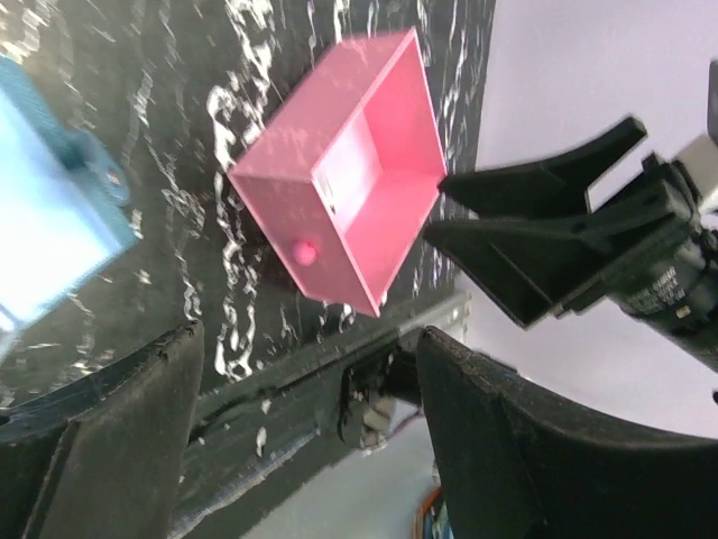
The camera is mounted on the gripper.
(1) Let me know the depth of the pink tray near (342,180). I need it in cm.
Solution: 44.6
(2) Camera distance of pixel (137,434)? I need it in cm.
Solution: 9.1
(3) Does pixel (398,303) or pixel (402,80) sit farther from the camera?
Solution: pixel (398,303)
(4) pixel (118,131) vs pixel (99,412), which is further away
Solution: pixel (118,131)
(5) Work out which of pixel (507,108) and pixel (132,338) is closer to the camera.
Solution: pixel (132,338)
